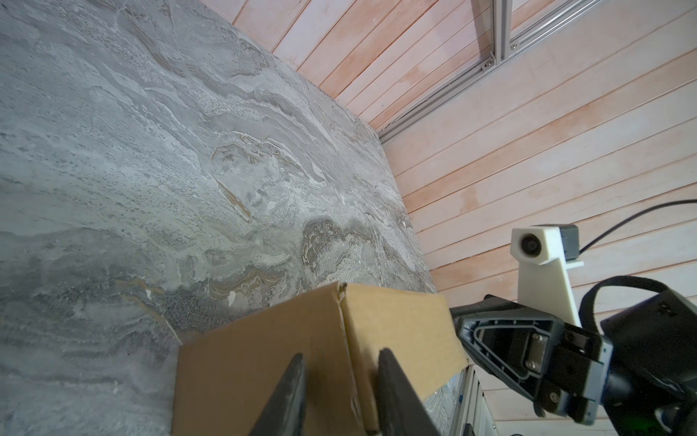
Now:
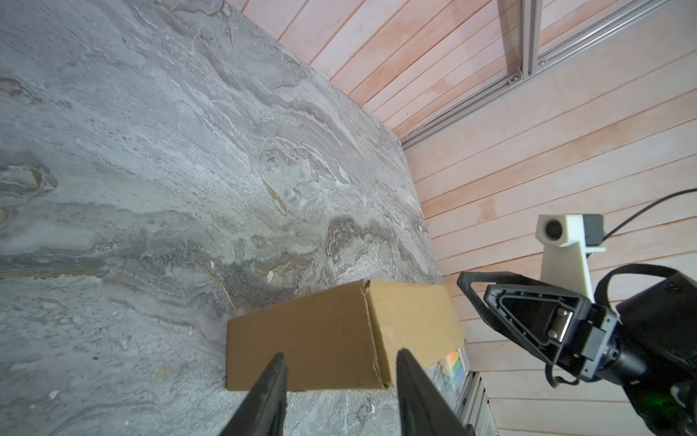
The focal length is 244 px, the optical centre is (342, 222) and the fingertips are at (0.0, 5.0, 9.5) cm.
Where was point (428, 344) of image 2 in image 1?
[424, 368]
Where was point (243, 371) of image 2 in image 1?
[187, 427]
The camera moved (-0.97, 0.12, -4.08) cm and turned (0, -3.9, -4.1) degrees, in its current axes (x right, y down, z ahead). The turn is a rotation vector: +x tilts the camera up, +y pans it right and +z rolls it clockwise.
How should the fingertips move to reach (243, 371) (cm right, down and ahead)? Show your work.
In image 1: (187, 427)
Lens distortion: small
With the camera's turn undone = (187, 427) rotated by (0, 3.9, 4.1) degrees = (196, 408)
Parallax in x = 196 - 243 = -47 px
Pixels from centre = 196 - 342 = -146 px
Depth = (focal length * move right - pixels from centre * move ahead) / parallax = (244 * (-0.97) - (-146) * (-4.08)) / (-47) = (-236.68 - 595.68) / (-47) = -832.36 / (-47) = 17.7 cm
Right of the camera ~ -7.2 cm
Down from the camera ~ 10.1 cm
Offset = (right, down, depth) - fingertips = (-7.2, 10.1, 17.7) - (0.0, 5.0, 9.5) = (-7.2, 5.1, 8.2) cm
If I closed now, would that point be between the fingertips? no
